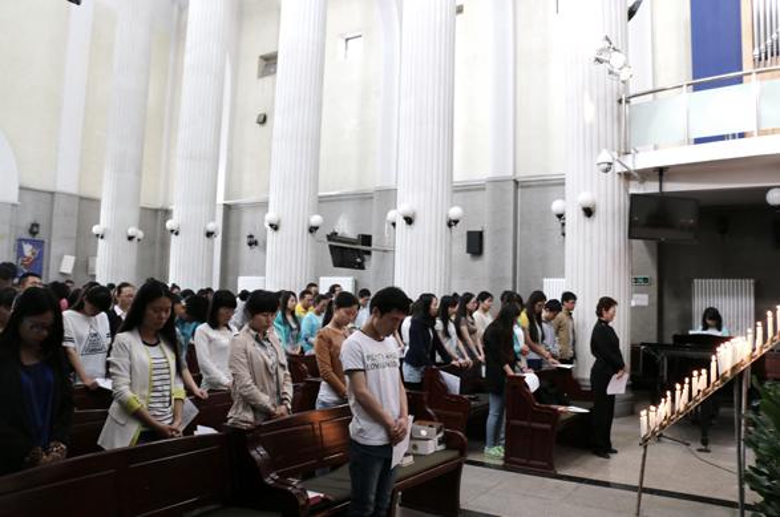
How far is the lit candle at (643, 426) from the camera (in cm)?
454.7
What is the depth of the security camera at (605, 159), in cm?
887.5
